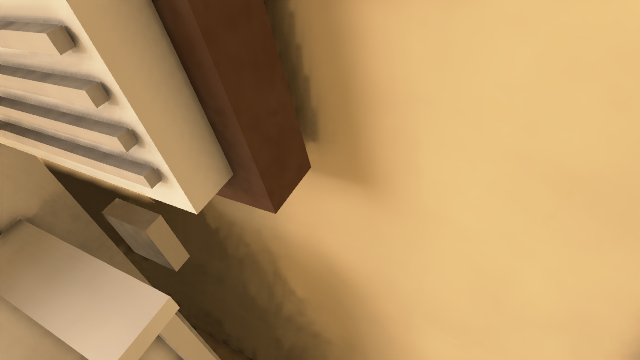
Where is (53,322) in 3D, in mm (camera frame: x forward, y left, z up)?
(559, 365, -195)

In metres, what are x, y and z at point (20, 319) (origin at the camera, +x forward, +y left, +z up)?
(0.780, 0.572, -0.267)

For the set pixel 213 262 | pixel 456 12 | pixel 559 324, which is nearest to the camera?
pixel 456 12

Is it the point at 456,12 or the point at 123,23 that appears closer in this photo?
the point at 123,23

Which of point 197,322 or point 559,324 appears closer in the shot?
point 559,324

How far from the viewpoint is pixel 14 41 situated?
12.07 inches

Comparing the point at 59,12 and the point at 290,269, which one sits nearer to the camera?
the point at 59,12

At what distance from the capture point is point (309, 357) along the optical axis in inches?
49.91

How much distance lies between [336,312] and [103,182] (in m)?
0.70

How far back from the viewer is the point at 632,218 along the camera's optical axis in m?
0.38

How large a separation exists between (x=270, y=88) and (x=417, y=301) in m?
0.46

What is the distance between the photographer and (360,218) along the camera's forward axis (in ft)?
1.96

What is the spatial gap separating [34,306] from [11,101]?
1.041 feet

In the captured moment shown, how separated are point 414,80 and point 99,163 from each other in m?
0.32

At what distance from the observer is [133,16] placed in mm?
304

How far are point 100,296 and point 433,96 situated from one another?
518 millimetres

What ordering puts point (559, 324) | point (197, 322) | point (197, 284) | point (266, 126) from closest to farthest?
point (266, 126), point (559, 324), point (197, 284), point (197, 322)

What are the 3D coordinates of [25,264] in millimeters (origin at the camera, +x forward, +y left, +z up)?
(652, 470, -135)

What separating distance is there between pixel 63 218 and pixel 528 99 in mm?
838

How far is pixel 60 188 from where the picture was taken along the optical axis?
2.593 feet

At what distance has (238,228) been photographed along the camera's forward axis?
846mm

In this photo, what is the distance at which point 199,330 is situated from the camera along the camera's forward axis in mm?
1889

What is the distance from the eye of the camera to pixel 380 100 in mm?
427
